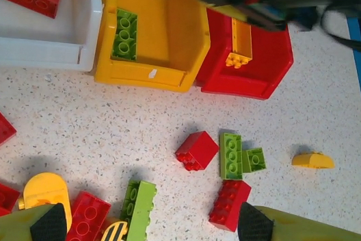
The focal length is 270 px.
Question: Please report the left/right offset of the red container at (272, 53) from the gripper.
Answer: 17.1 cm right

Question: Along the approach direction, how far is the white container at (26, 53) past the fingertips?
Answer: 18.2 cm

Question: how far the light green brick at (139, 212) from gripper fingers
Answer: 19.5 cm

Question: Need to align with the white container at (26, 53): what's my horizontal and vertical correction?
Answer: 12.1 cm left / 1.6 cm up

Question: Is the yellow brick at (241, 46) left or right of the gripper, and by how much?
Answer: 13.5 cm right

